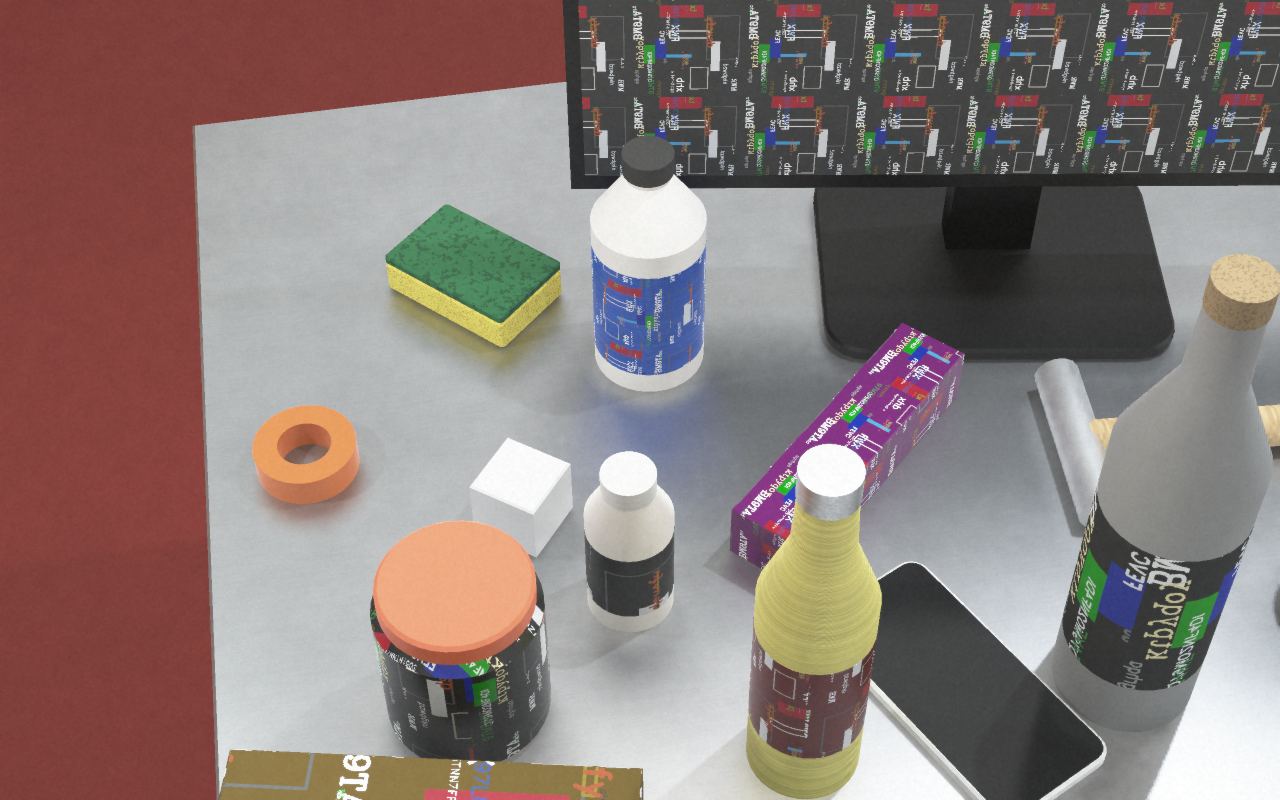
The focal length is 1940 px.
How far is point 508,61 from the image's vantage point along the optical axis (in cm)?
238.4

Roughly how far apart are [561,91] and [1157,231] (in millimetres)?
427

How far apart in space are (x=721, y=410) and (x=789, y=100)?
0.191m

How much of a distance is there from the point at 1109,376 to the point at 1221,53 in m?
0.206

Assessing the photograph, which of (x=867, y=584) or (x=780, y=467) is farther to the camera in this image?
(x=780, y=467)

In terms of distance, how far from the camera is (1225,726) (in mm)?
1035

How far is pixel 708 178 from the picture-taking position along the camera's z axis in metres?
1.207

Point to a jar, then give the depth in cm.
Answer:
(461,642), 94.2 cm

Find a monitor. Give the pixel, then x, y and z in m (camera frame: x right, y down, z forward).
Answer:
[954,127], at (0.190, -0.165, 1.175)

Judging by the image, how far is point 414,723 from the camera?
3.263 ft

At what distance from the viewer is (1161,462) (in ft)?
2.926

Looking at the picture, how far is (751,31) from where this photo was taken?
1.122m

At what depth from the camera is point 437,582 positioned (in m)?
0.967

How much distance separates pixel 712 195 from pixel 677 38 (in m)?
0.205

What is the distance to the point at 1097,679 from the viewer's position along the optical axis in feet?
3.317

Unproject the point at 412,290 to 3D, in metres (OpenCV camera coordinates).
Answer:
(-0.146, -0.070, 1.243)

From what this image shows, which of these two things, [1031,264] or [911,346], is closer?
[911,346]

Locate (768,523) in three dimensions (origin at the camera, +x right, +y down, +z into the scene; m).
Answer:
(0.071, 0.069, 1.079)
